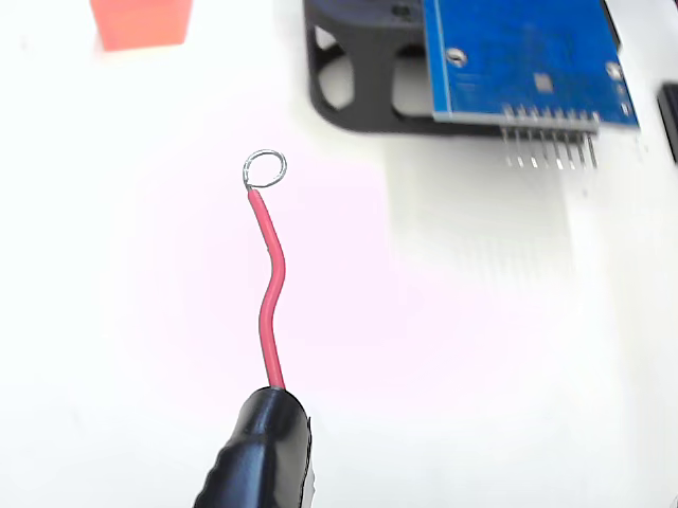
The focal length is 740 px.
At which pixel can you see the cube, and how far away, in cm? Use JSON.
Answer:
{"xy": [141, 21], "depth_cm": 37.6}

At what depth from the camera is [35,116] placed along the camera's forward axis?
373 mm

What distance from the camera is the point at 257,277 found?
329mm

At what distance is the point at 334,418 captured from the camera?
29.9 centimetres

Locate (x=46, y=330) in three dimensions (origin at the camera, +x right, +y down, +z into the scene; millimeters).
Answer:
(-147, 35, 312)

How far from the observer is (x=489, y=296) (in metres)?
0.33

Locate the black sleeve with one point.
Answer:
(256, 450)

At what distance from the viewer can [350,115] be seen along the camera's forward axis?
0.36m

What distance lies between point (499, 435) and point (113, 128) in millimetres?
251

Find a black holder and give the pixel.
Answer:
(355, 86)

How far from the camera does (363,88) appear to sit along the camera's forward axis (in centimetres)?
33.9

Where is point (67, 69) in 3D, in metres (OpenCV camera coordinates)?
(-0.174, -0.113, 0.391)

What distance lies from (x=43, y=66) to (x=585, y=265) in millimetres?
329

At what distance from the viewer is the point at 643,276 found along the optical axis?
0.34 meters

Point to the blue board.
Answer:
(524, 64)

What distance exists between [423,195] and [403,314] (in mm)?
64

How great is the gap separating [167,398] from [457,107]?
171 millimetres

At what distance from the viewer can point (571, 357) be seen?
0.32 meters

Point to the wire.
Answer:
(272, 297)
